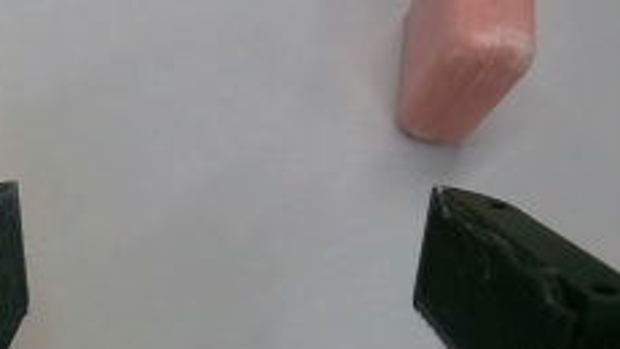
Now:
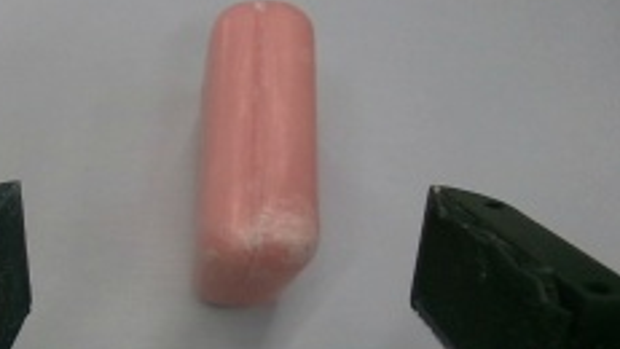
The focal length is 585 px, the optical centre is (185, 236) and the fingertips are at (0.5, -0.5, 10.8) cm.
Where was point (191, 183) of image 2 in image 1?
[395, 58]
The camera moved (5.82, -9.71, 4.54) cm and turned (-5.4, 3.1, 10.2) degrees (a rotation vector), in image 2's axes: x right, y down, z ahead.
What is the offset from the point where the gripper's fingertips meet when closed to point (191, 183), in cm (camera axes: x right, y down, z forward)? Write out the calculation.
Same point in image 1: (395, 58)
Lens distortion: small
Without the rotation = (395, 58) rotated by (5.4, -3.1, -10.2) degrees = (327, -33)
Parallax in y = -33 - 183 = -216 px
Pixels from centre = -33 - 236 = -269 px
Depth = (focal length × move down - pixels from centre × move ahead) / parallax = (585 × (-9.71) - (-269) × 4.54) / (-216) = (-5680.35 - (-1221.26)) / (-216) = -4459.09 / (-216) = 20.6 cm
Right of the camera = (x - centre x) × depth / focal length = (191 - 185) × 20.6 / 585 = 0.2 cm
Down from the camera = (y - centre y) × depth / focal length = (183 - 236) × 20.6 / 585 = -1.9 cm
From the fingertips = (right, down, depth) - fingertips = (0.2, -1.9, 20.6) - (0.5, -0.5, 10.8) = (-0.3, -1.4, 9.8) cm
Between the fingers? no
